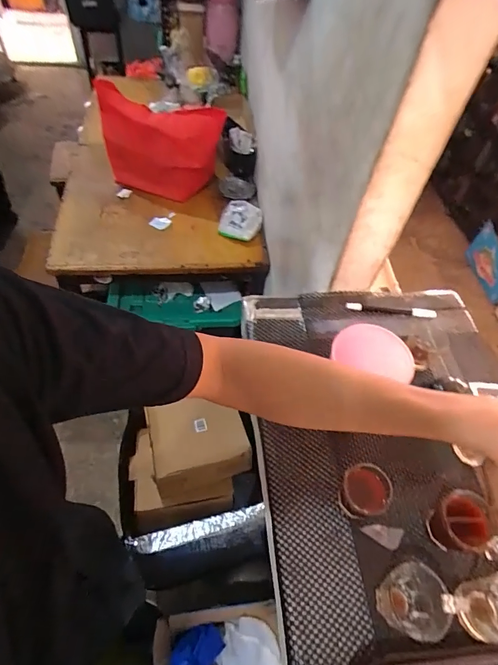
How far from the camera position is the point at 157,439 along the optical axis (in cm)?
101.5

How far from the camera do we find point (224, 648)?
1019 mm

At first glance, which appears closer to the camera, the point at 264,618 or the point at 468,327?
the point at 468,327

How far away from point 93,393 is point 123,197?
96.9 cm

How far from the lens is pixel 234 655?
1.010m

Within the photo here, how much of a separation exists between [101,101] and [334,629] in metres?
1.257

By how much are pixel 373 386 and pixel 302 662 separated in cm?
28.2

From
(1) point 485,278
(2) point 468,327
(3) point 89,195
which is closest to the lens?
(2) point 468,327

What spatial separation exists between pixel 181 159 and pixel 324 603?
105.6 centimetres

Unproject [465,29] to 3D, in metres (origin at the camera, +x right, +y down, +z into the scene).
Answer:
(0.198, -0.277, 0.354)

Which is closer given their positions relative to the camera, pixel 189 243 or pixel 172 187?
pixel 189 243

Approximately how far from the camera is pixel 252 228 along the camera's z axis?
109.0 cm

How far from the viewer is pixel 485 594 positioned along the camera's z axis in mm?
397

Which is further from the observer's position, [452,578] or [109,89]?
[109,89]

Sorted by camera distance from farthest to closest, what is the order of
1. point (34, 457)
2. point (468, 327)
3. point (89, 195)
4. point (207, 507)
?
point (89, 195) > point (207, 507) > point (468, 327) > point (34, 457)

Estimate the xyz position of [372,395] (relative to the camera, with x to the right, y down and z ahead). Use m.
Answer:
(0.098, 0.050, 0.308)

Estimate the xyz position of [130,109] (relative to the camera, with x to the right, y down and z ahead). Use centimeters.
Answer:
(-31.2, -58.9, 102.1)

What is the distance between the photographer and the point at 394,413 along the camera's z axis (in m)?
0.305

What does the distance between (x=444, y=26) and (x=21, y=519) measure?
56.2 centimetres

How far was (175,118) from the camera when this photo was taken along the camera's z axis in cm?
103.9

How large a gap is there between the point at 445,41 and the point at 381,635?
1.881ft

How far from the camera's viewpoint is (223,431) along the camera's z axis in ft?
3.465

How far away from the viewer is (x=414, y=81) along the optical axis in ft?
1.272
